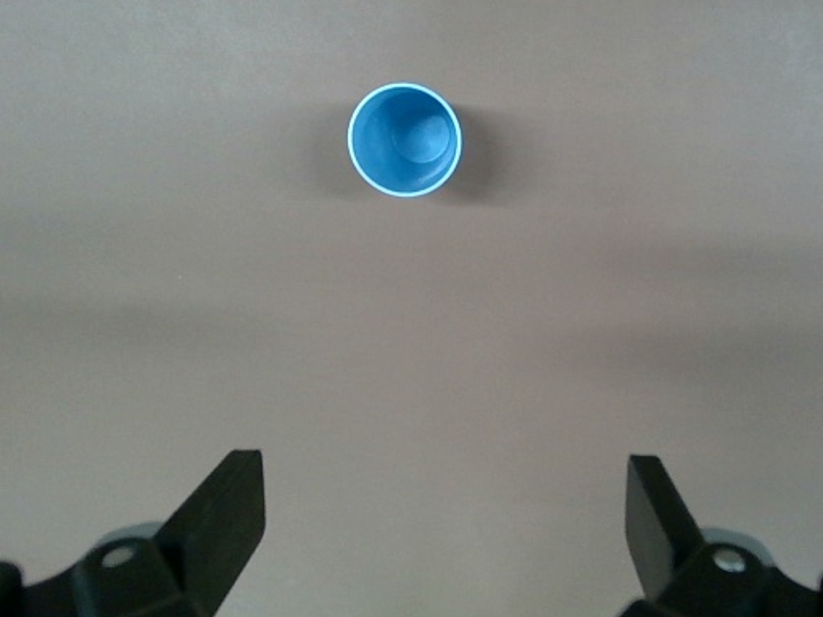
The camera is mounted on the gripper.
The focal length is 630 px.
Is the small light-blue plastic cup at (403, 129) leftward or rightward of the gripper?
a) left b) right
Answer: a
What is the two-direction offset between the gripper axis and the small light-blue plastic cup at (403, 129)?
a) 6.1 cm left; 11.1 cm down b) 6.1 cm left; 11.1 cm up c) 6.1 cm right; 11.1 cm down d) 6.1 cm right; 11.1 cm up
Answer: b
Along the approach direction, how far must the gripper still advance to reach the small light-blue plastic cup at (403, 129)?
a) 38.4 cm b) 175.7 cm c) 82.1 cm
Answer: a
